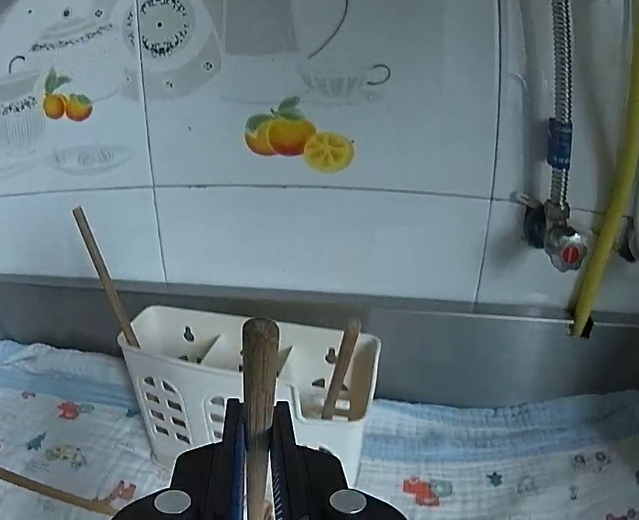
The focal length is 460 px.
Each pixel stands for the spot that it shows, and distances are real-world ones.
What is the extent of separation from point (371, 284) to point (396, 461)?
0.574 ft

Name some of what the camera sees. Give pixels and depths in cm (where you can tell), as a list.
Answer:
- yellow hose (631,91)
- cream utensil holder (171,397): 32.8 cm
- wooden chopstick (45,485): 33.0 cm

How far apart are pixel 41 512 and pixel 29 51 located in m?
0.469

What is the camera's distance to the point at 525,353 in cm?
43.9

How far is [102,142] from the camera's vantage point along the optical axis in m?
0.423

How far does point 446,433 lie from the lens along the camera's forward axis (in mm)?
431

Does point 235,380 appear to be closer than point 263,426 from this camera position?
No

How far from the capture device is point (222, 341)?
1.189 ft

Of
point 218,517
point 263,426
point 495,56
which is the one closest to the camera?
point 218,517

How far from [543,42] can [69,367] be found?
60.9cm

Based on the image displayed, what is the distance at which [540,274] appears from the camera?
433 mm

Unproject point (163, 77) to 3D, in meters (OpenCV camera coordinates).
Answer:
(-0.142, -0.177, 0.393)

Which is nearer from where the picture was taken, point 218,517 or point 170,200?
point 218,517

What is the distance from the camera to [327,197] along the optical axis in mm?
428

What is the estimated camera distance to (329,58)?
376 mm

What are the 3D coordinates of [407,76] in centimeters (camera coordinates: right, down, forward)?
(8.1, -16.1, 37.6)

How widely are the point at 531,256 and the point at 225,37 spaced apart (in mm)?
357

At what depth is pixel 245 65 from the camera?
0.384 m
